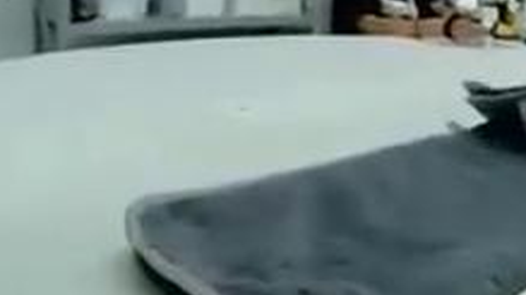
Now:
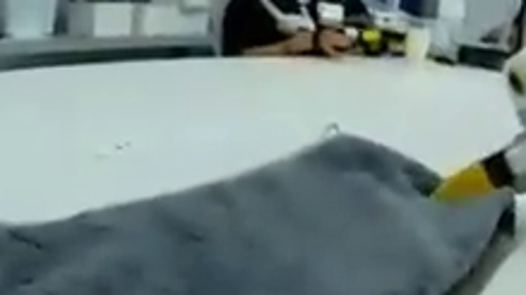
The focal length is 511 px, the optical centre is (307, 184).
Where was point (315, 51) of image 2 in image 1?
[411, 31]
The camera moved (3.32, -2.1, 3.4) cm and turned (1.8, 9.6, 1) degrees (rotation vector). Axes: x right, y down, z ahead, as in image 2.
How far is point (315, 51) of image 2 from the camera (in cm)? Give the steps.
Same point in image 1: (411, 31)
Lens distortion: too large to triangulate
Depth by eye ≈ 155.7 cm
